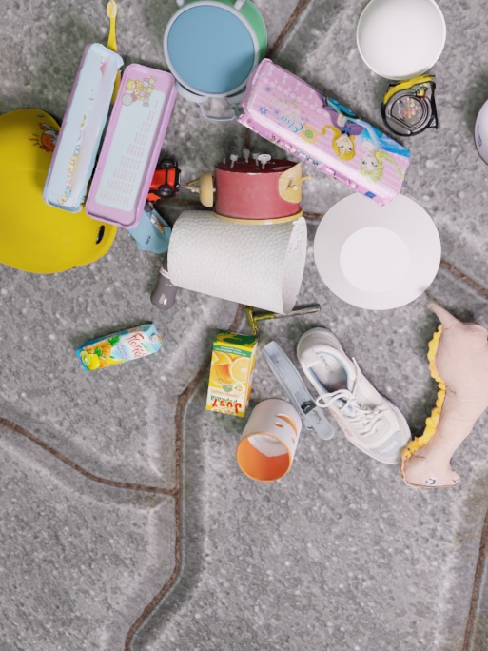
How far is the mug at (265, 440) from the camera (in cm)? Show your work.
Edges: (281, 399), (256, 480)
Physical size ≈ 12.5 cm
Size in the image = sqrt((281 - 256)^2 + (480 - 399)^2) = 85 px
Focal length ≈ 870 px
Depth = focal length * physical size / size in the image = 870 * 12.5 / 85 = 127.9 cm
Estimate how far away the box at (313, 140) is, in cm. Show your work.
Edges: (246, 88), (402, 184)
Physical size ≈ 23.1 cm
Size in the image = sqrt((402 - 246)^2 + (184 - 88)^2) = 183 px
Depth = focal length * physical size / size in the image = 870 * 23.1 / 183 = 109.8 cm
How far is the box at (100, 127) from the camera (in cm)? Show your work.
Edges: (139, 63), (93, 218)
Physical size ≈ 20.9 cm
Size in the image = sqrt((139 - 93)^2 + (218 - 63)^2) = 162 px
Depth = focal length * physical size / size in the image = 870 * 20.9 / 162 = 112.2 cm
